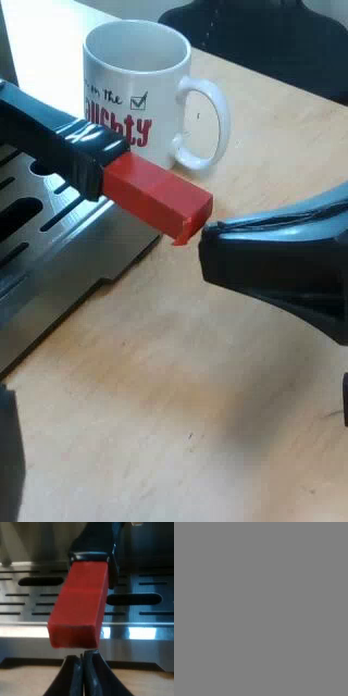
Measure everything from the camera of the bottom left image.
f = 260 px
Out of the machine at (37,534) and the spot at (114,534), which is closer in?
Looks like the spot at (114,534).

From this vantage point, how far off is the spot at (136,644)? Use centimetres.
Roughly 24.2 cm from the viewpoint.

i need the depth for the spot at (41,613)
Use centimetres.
Roughly 27.5 cm from the viewpoint.

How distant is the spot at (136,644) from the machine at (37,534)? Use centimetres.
It comes to 18.4 cm.

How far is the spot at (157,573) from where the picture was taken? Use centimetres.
Around 30.0 cm.

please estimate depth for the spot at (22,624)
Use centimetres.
Estimated at 26.7 cm.

